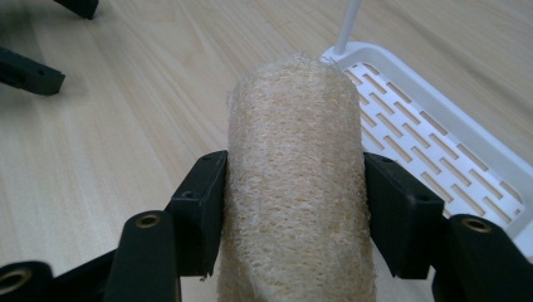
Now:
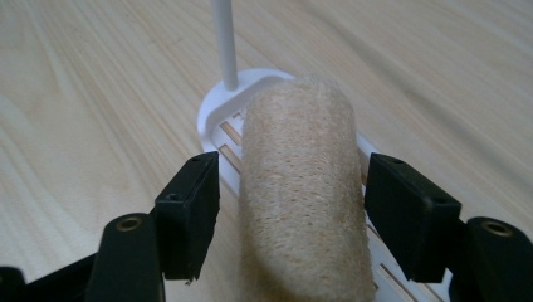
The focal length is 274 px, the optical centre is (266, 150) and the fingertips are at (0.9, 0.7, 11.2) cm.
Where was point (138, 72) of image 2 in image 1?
[260, 42]
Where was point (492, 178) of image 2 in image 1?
out of view
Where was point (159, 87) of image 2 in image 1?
[276, 53]
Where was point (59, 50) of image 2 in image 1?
[201, 24]
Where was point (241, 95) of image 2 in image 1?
[346, 59]
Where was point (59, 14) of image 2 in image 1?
[198, 0]
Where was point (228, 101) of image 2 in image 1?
[337, 61]
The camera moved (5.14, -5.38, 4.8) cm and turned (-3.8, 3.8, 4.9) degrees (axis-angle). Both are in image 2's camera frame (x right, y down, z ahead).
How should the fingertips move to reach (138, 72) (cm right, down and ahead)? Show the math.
Same point in image 1: (260, 42)
Lens distortion: small
With the camera's turn undone = (260, 42) rotated by (3.8, -3.8, -4.9) degrees = (231, 22)
Shift in x = 231 − 138 = 93 px
Pixels from centre = 231 − 266 = -35 px
Depth = (focal length × move right − pixels from centre × move ahead) ÷ shift = (274 × 5.14 − (-35) × 4.8) ÷ 93 = (1408.36 − (-168)) ÷ 93 = 1576.36 ÷ 93 = 17.0 cm
Right of the camera = (x − centre x) × depth ÷ focal length = (138 − 266) × 17.0 ÷ 274 = -7.9 cm
Down from the camera = (y − centre y) × depth ÷ focal length = (72 − 150) × 17.0 ÷ 274 = -4.8 cm
From the fingertips = (right, down, depth) − fingertips = (-7.9, -4.8, 17.0) − (0.9, 0.7, 11.2) = (-8.8, -5.5, 5.8) cm
Between the fingers? no
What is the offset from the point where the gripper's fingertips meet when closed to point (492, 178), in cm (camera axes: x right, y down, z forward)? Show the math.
Same point in image 1: out of view, so can't triangulate
Depth ≈ 14.9 cm
Right of the camera = (x − centre x) × depth ÷ focal length = (492 − 266) × 14.9 ÷ 274 = 12.3 cm
Down from the camera = (y − centre y) × depth ÷ focal length = (178 − 150) × 14.9 ÷ 274 = 1.5 cm
From the fingertips = (right, down, depth) − fingertips = (12.3, 1.5, 14.9) − (0.9, 0.7, 11.2) = (11.4, 0.8, 3.7) cm
Between the fingers? no
